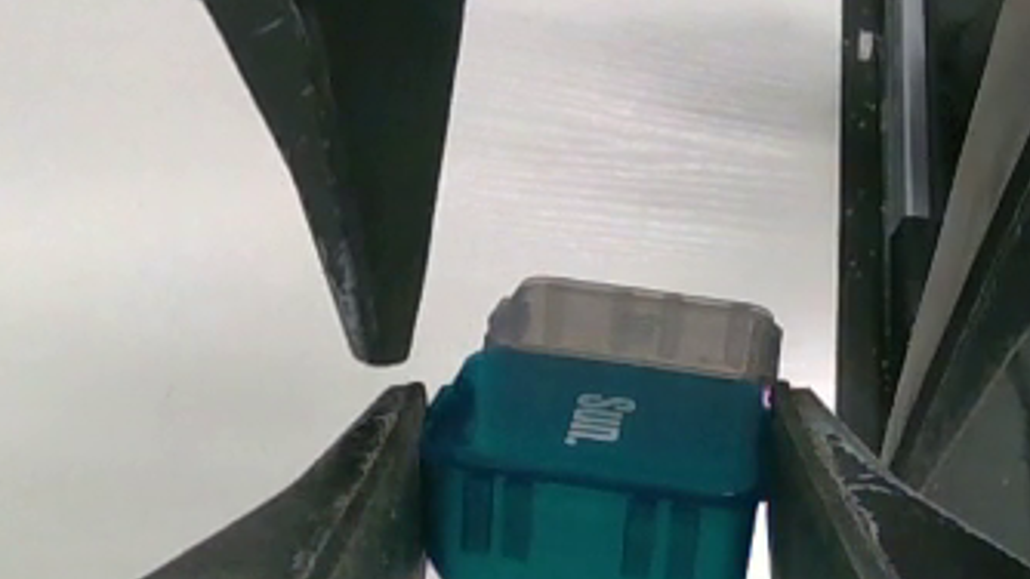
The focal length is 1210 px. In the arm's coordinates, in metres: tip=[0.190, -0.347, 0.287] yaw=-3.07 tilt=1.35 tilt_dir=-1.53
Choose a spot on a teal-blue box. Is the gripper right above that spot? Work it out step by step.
Teal-blue box: at (593, 485)
Spot straight below the gripper: (606, 414)
Gap right in the picture ≈ -0.002 m
Gap up in the picture ≈ -0.012 m
Picture right, in the arm's axes = (cos(yaw), sin(yaw)) = (cos(-3.07), sin(-3.07)) = (-0.997, -0.072)
Picture up, in the arm's axes = (-sin(yaw), cos(yaw)) = (0.072, -0.997)
Move = gap right × picture right + gap up × picture up = -0.002 × (-0.997, -0.072) + (-0.012) × (0.072, -0.997) = (0.001, 0.012) m
New position = tip + move = (0.190, -0.347) + (0.001, 0.012) = (0.191, -0.335) m
Distance to move = √(0.001² + 0.012²) = 0.012 m
Lined up (within 0.02 m)? 0.012 < 0.02, so yes
